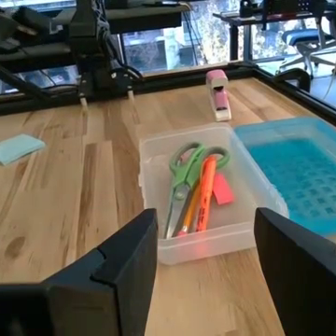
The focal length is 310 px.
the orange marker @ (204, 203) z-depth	332 mm
